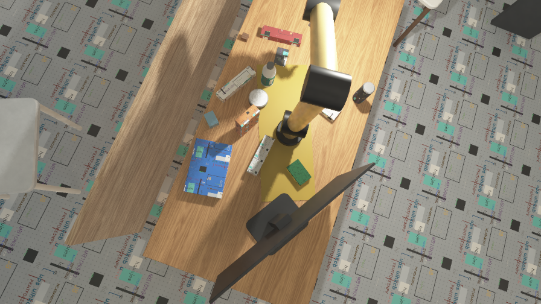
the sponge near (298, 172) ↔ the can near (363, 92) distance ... 0.43 m
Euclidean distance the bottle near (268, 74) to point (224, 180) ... 0.47 m
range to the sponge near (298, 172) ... 1.37 m
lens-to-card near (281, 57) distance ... 1.48 m
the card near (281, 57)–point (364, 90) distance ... 0.41 m
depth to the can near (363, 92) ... 1.36 m
